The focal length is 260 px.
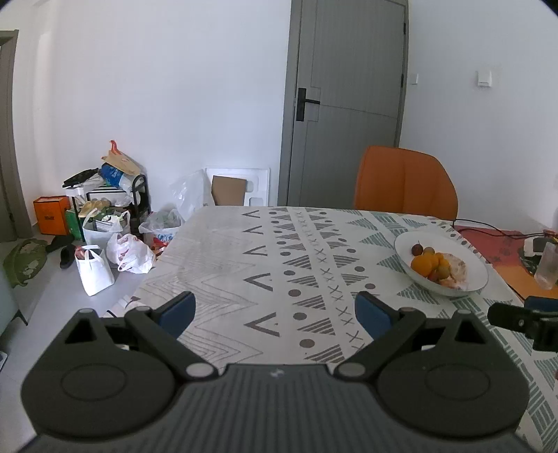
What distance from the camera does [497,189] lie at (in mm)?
851

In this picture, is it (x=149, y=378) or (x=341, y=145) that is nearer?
(x=149, y=378)

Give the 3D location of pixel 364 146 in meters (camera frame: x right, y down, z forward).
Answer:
(0.646, -0.640, 1.779)

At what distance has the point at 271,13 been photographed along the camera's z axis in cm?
131.1

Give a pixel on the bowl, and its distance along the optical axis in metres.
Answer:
[470, 265], 0.420 metres

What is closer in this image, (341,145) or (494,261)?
(494,261)

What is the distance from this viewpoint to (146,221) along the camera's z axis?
5.438 ft

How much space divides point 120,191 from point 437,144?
7.029 feet

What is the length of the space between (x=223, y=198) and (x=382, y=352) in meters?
1.85

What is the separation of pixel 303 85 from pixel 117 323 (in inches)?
72.01

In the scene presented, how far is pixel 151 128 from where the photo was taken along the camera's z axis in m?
1.64

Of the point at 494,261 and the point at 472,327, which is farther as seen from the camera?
the point at 494,261

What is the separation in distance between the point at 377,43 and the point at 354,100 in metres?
0.53

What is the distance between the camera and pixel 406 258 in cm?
45.5

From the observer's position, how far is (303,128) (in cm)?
170.3

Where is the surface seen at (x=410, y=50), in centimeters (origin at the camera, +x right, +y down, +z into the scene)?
(99.3, -136.2, 138.8)

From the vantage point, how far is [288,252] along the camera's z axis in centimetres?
46.8

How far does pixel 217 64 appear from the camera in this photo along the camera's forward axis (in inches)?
58.03
